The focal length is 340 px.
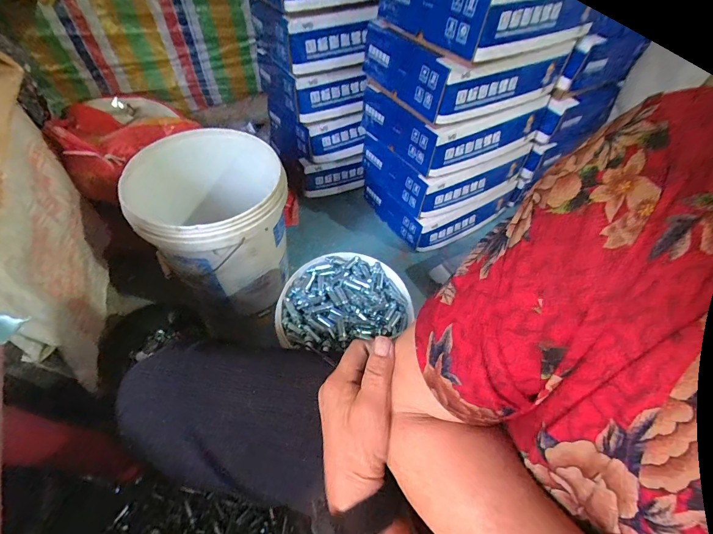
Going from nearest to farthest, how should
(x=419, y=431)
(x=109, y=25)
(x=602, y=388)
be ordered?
1. (x=602, y=388)
2. (x=419, y=431)
3. (x=109, y=25)

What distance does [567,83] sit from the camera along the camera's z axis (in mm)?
771

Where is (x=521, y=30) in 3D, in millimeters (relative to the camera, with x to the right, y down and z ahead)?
(276, -397, 579)

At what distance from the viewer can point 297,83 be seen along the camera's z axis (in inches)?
35.07

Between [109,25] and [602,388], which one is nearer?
[602,388]

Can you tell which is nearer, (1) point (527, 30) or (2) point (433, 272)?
(1) point (527, 30)

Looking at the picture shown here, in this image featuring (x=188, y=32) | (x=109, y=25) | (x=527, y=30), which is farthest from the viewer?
(x=188, y=32)

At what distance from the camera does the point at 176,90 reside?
1.050 m

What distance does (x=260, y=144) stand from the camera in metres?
0.756

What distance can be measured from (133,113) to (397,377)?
1158mm

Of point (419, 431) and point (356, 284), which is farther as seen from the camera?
point (356, 284)

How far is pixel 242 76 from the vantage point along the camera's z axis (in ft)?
3.727

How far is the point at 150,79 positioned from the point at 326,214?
0.641 meters

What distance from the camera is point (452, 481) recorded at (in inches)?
8.07

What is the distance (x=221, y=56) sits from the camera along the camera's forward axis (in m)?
1.060

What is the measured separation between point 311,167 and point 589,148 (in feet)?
3.215

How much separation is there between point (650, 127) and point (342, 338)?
53.5 cm

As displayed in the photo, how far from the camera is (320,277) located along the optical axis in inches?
27.74

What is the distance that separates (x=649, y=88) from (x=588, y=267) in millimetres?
964

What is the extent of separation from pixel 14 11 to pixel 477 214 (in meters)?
1.245

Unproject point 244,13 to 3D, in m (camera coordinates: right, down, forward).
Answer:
(-0.326, -0.740, 1.003)

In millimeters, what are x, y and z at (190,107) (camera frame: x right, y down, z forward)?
(-528, -509, 1097)

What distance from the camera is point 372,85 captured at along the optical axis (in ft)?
2.865
